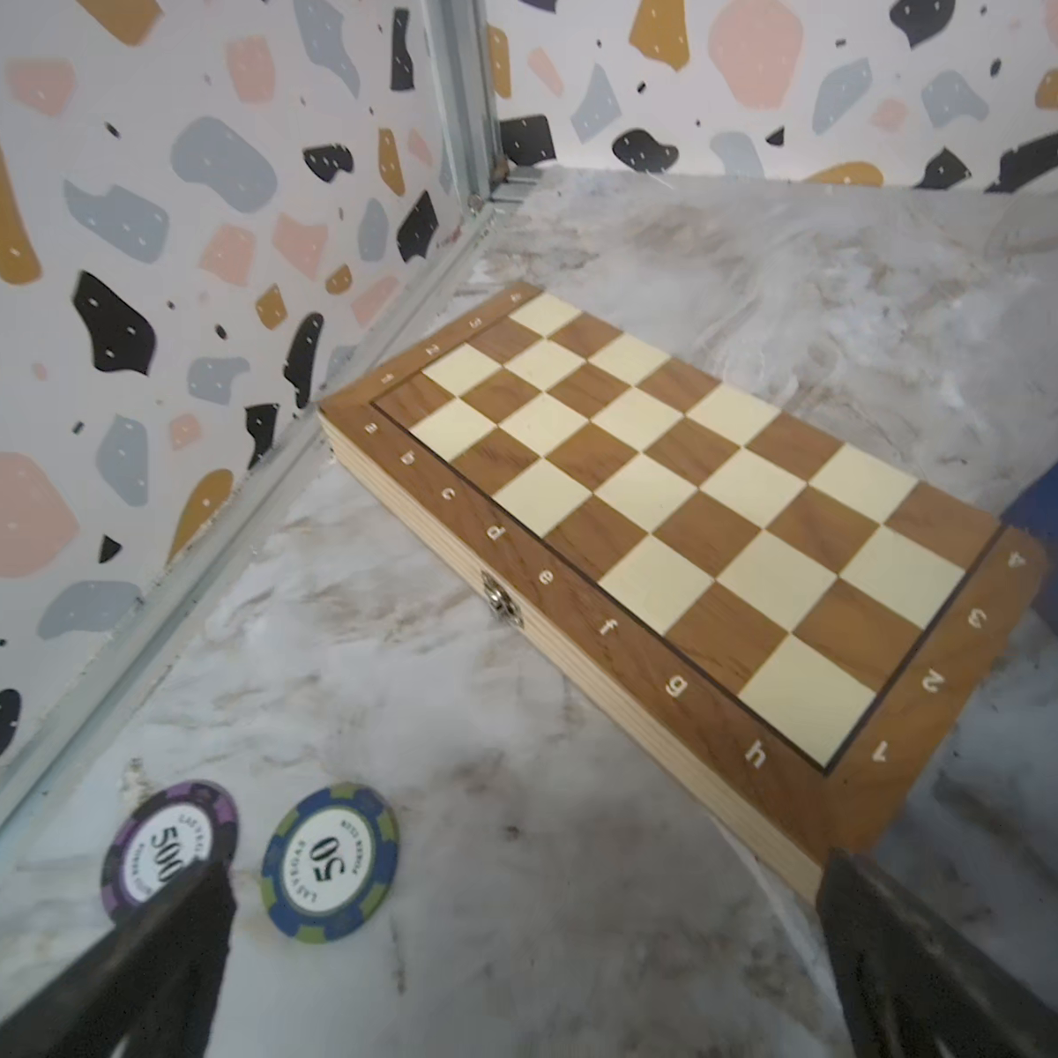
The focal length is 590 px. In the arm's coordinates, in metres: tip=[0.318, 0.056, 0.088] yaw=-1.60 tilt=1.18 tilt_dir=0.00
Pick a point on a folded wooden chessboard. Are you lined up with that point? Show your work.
Folded wooden chessboard: pixel (682, 523)
Spot straight below the gripper: (551, 964)
Error right in the image ≈ 0.048 m
Error up in the image ≈ 0.108 m
Image right, in the arm's axes = (cos(yaw), sin(yaw)) = (cos(-1.60), sin(-1.60)) = (-0.029, -1.000)
Image up, in the arm's axes = (-sin(yaw), cos(yaw)) = (1.000, -0.029)
Move = error right · image right + error up · image up = 0.048 · (-0.029, -1.000) + 0.108 · (1.000, -0.029) = (0.107, -0.051) m
Goal = tip + move = (0.318, 0.056) + (0.107, -0.051) = (0.425, 0.005) m
Length of the move = √(0.107² + (-0.051)²) = 0.119 m
Lined up (within 0.02 m)? 0.119 ≥ 0.02, so no
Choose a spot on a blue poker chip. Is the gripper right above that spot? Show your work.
Blue poker chip: pixel (330, 860)
Spot straight below the gripper: (551, 964)
Error right in the image ≈ -0.064 m
Error up in the image ≈ 0.024 m
Image right, in the arm's axes = (cos(yaw), sin(yaw)) = (cos(-1.60), sin(-1.60)) = (-0.029, -1.000)
Image up, in the arm's axes = (-sin(yaw), cos(yaw)) = (1.000, -0.029)
Move = error right · image right + error up · image up = -0.064 · (-0.029, -1.000) + 0.024 · (1.000, -0.029) = (0.026, 0.063) m
Goal = tip + move = (0.318, 0.056) + (0.026, 0.063) = (0.344, 0.119) m
Length of the move = √(0.026² + 0.063²) = 0.068 m
Lined up (within 0.02 m)? 0.068 ≥ 0.02, so no
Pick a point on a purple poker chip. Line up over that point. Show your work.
Purple poker chip: pixel (169, 847)
Spot straight below the gripper: (551, 964)
Error right in the image ≈ -0.116 m
Error up in the image ≈ 0.030 m
Image right, in the arm's axes = (cos(yaw), sin(yaw)) = (cos(-1.60), sin(-1.60)) = (-0.029, -1.000)
Image up, in the arm's axes = (-sin(yaw), cos(yaw)) = (1.000, -0.029)
Move = error right · image right + error up · image up = -0.116 · (-0.029, -1.000) + 0.030 · (1.000, -0.029) = (0.033, 0.115) m
Goal = tip + move = (0.318, 0.056) + (0.033, 0.115) = (0.351, 0.171) m
Length of the move = √(0.033² + 0.115²) = 0.120 m
Lined up before the move (within 0.02 m)? 0.120 ≥ 0.02, so no
